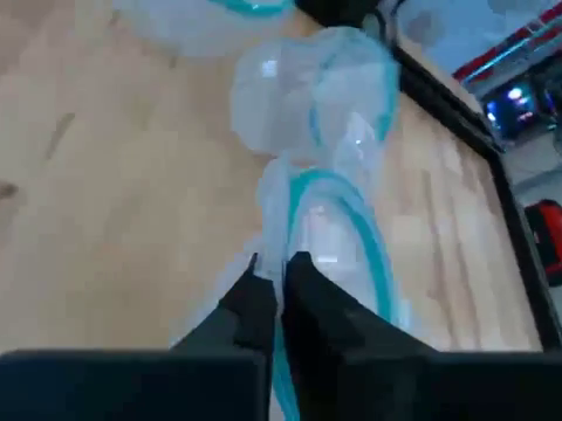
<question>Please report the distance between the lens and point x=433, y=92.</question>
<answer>I'd say 0.547 metres.</answer>
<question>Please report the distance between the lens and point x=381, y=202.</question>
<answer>I'd say 0.369 metres.</answer>
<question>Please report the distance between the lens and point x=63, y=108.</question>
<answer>I'd say 0.201 metres.</answer>
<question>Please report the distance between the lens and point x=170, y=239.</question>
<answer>I'd say 0.209 metres.</answer>
